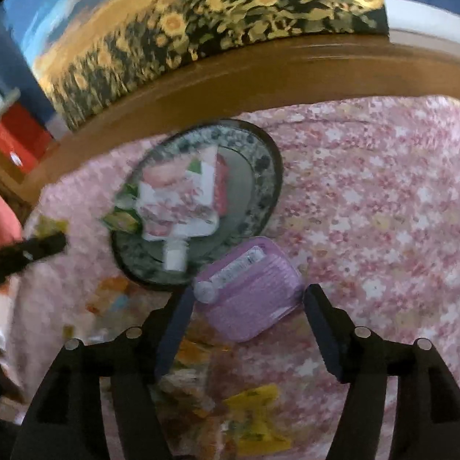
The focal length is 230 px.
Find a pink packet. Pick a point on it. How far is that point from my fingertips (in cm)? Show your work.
Where the fingertips would meet: pixel (251, 291), depth ≈ 12.9 cm
Pink packet: pixel (250, 288), depth ≈ 11.7 cm
Forward = object depth - fingertip depth = 11.7 - 12.9 = -1.2 cm
Right of the fingertips ≈ -0.1 cm
Down from the fingertips ≈ -0.5 cm
Straight-line distance = √(forward² + right² + down²) = √((-1.2)² + (-0.1)² + (-0.5)²) = 1.3 cm
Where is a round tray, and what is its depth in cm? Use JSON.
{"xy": [250, 152], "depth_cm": 19.4}
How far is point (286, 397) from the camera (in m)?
0.101
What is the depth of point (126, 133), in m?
0.242
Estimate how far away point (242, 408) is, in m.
0.096
